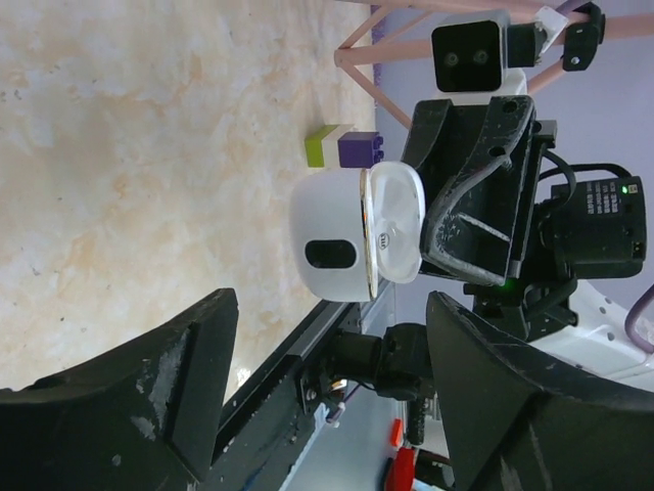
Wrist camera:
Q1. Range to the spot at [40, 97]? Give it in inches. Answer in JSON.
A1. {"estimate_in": 8.8}

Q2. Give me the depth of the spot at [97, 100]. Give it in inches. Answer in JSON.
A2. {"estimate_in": 10.0}

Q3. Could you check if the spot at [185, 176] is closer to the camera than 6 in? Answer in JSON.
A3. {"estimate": false}

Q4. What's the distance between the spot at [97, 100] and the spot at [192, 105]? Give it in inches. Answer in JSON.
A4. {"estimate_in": 3.3}

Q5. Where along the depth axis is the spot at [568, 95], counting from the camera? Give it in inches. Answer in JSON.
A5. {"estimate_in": 25.4}

